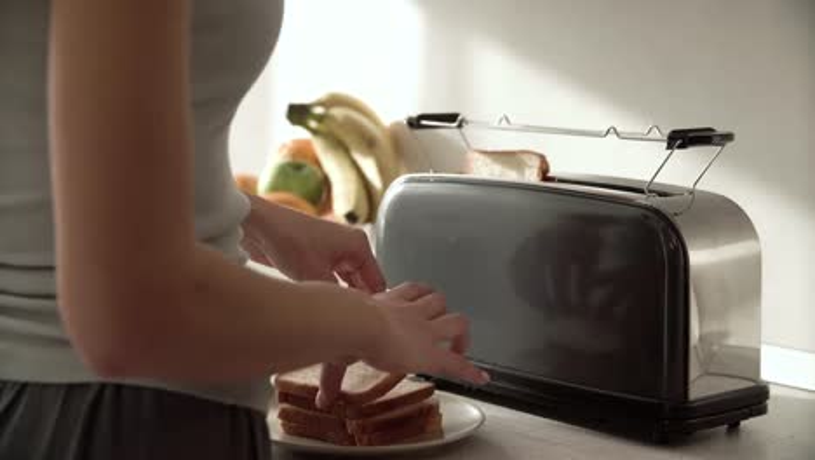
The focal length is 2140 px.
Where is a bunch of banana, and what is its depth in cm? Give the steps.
Position in the image: (350, 152)
Endpoints: (324, 96), (375, 216)
Size in pixels = sqrt((375 - 324)^2 + (216 - 96)^2) = 130 px
True size ≈ 15.6 cm
Distance from the camera = focal length * true size / size in pixels = 2140 * 15.6 / 130 = 256.8 cm
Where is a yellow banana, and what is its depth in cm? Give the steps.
Position in the image: (363, 147)
Endpoints: (333, 108), (389, 185)
Size in pixels = sqrt((389 - 333)^2 + (185 - 108)^2) = 95 px
True size ≈ 11.2 cm
Distance from the camera = focal length * true size / size in pixels = 2140 * 11.2 / 95 = 252.3 cm
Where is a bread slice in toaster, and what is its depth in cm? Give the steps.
Position in the image: (507, 164)
Endpoints: (465, 162), (547, 168)
Size in pixels = sqrt((547 - 465)^2 + (168 - 162)^2) = 82 px
True size ≈ 8.4 cm
Distance from the camera = focal length * true size / size in pixels = 2140 * 8.4 / 82 = 219.2 cm
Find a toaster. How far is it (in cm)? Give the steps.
Position in the image: (591, 288)
Endpoints: (382, 204), (758, 358)
Size in pixels = sqrt((758 - 382)^2 + (358 - 204)^2) = 406 px
True size ≈ 37.7 cm
Distance from the camera = focal length * true size / size in pixels = 2140 * 37.7 / 406 = 198.7 cm
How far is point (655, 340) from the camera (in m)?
1.935
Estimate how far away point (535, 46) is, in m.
2.379
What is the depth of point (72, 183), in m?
1.255
